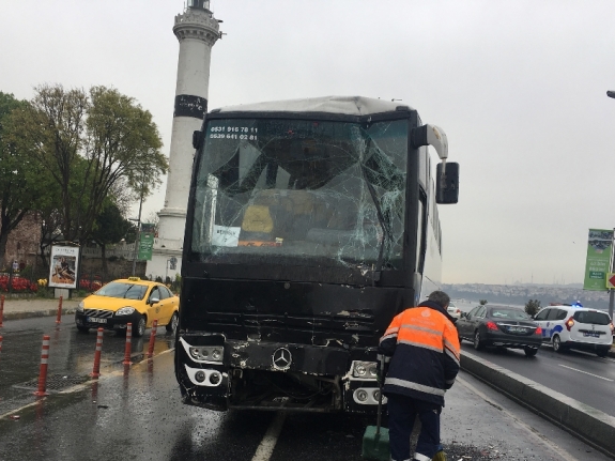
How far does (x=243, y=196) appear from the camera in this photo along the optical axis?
6968 mm

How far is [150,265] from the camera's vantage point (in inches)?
2110

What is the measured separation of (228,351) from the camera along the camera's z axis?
6603mm

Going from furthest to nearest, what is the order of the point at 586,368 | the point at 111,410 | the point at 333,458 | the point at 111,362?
1. the point at 586,368
2. the point at 111,362
3. the point at 111,410
4. the point at 333,458

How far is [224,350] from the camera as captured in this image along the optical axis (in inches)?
261

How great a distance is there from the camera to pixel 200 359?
6.68 metres

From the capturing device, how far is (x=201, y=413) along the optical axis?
8.33 m

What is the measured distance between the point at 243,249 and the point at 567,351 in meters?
21.7

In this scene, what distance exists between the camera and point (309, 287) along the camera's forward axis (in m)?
6.57

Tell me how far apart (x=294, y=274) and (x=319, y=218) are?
2.10 ft

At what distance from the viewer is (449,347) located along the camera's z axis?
222 inches

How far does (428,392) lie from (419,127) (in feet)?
9.29

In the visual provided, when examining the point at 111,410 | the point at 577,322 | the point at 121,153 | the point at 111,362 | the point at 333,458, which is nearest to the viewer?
the point at 333,458

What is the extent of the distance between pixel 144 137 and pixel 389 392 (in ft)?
106

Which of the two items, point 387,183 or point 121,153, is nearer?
point 387,183

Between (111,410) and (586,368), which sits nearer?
(111,410)

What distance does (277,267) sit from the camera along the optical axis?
663 centimetres

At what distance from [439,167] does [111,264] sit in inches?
2341

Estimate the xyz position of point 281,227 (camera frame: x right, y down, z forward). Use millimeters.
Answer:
(-264, -33, 6801)

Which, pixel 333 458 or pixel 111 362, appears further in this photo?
pixel 111 362

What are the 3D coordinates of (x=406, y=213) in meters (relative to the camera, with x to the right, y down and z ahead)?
(1.02, -0.17, 6.78)

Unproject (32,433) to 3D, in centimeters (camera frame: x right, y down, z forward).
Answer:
(-276, 204, 658)

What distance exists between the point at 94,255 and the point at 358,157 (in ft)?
203
